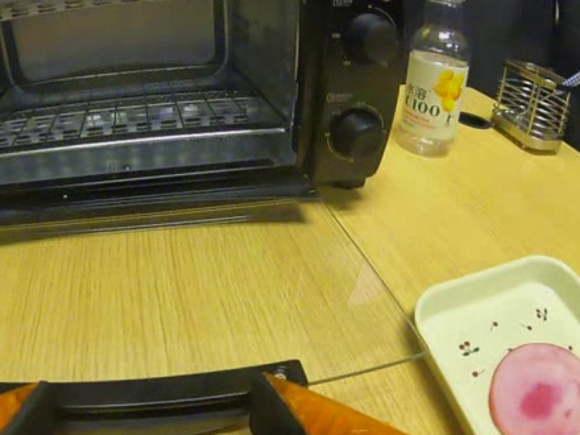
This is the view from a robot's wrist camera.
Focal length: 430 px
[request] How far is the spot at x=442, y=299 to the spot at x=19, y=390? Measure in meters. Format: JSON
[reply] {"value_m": 0.199}
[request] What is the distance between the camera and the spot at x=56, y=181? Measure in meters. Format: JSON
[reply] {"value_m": 0.234}
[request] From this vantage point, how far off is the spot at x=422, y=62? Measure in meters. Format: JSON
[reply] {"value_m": 0.327}
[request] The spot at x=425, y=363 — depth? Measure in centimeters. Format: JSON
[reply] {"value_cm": 18.9}
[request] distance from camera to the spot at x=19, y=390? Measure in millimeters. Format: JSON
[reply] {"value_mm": 111}
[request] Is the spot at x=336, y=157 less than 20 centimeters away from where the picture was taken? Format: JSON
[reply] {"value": false}
